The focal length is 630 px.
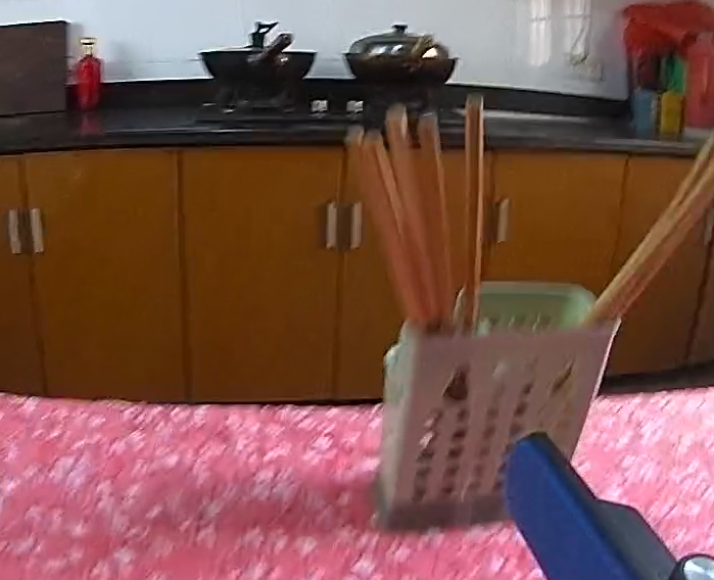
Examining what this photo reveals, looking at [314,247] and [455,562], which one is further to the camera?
[314,247]

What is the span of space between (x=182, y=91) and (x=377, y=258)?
854mm

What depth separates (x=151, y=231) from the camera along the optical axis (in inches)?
56.08

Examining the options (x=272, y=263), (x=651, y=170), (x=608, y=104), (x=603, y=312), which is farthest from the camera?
(x=608, y=104)

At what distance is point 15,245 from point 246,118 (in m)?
0.655

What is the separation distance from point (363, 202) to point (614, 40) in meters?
1.340

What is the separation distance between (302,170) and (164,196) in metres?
0.329

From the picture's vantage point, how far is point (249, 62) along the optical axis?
1497 millimetres

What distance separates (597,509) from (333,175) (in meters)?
1.411

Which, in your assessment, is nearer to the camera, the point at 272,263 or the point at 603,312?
the point at 603,312

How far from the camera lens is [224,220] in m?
1.450

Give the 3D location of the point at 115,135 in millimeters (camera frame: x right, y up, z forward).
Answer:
(-548, 359, 1340)

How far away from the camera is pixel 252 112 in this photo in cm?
157.7

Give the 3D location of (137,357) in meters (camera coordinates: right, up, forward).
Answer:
(-0.557, -0.177, 1.531)

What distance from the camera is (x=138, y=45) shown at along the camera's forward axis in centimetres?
178.2

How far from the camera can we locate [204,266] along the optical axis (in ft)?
4.859

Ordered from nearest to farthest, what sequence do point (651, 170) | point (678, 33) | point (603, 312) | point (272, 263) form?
point (603, 312) < point (272, 263) < point (651, 170) < point (678, 33)

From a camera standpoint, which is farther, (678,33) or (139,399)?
(678,33)

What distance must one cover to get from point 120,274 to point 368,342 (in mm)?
656

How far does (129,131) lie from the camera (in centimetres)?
135.7

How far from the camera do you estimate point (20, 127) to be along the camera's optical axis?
57.48 inches

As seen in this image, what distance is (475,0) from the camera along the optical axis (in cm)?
194.7

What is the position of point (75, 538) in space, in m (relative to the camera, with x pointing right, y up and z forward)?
(-0.170, -0.158, 0.342)
